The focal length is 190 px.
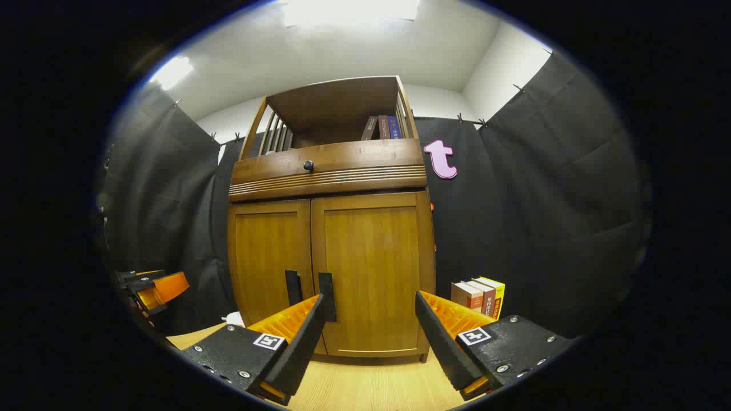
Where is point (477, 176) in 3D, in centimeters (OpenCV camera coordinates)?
(72.1, -24.1, 102.1)

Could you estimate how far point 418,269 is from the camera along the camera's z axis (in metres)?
0.398

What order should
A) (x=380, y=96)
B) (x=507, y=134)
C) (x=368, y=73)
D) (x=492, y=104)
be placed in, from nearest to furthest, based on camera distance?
1. (x=380, y=96)
2. (x=507, y=134)
3. (x=492, y=104)
4. (x=368, y=73)

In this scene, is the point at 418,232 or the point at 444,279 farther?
the point at 444,279

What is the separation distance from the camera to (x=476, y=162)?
3.421 feet

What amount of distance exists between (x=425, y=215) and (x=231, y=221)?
22.27 inches

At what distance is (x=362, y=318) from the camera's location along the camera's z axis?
38.7 cm

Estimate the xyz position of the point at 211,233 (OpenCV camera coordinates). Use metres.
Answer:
(-1.010, 0.181, 0.875)

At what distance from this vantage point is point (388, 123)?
2.449ft

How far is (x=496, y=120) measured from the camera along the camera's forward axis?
927 mm

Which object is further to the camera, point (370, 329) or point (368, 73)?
point (368, 73)

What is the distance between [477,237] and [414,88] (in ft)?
7.159

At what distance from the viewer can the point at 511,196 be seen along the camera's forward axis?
87.4 cm

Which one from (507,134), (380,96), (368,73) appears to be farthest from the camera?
(368,73)

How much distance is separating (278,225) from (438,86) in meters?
2.705

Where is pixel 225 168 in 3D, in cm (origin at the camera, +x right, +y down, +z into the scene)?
(-94.2, -31.0, 94.1)

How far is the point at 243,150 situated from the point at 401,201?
0.576 metres

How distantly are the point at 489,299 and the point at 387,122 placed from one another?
34.90 inches

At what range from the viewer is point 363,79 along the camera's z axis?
22.63 inches

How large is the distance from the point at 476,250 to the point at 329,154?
38.66 inches

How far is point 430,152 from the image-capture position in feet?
3.528

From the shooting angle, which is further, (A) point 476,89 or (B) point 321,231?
(A) point 476,89

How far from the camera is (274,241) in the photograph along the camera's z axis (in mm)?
447
